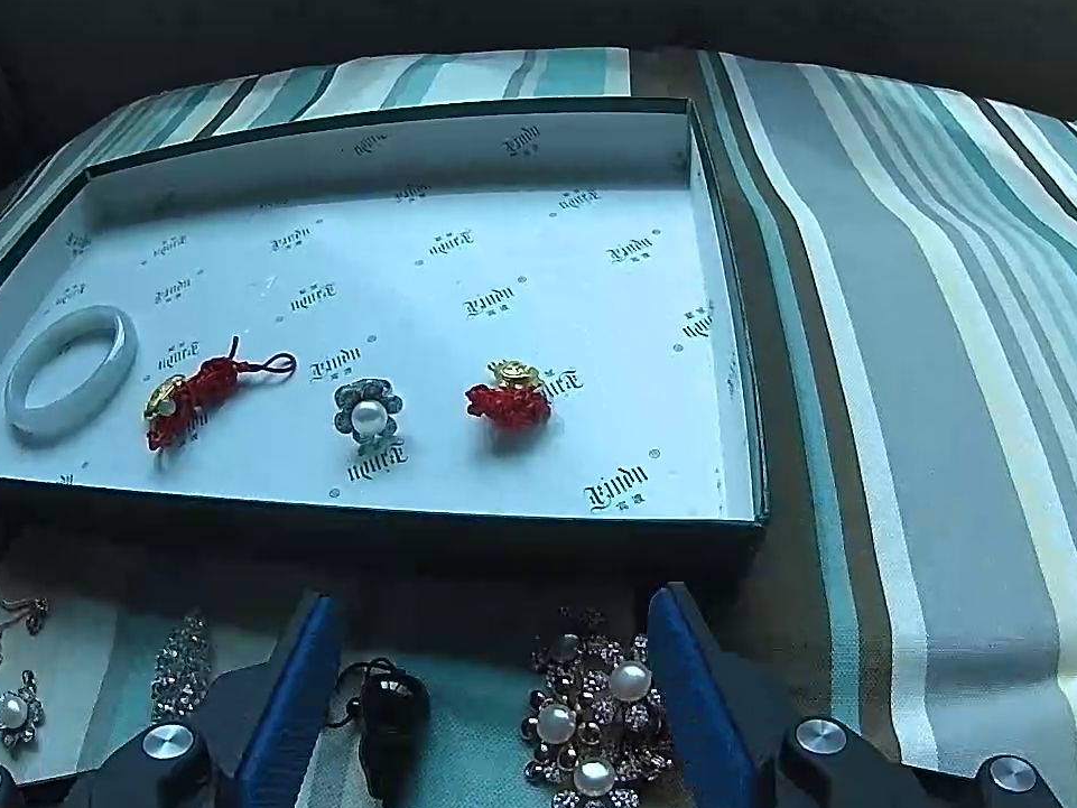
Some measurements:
**Question:** Give your best guess for how wide the small red knot charm at x=514, y=405 is. (Unit: centimetres)
**Answer:** 2.3cm.

**Question:** How far is the striped cloth at x=1075, y=470 from the small red knot charm at x=514, y=405? (Unit: centimetres)
**Answer:** 19.3cm.

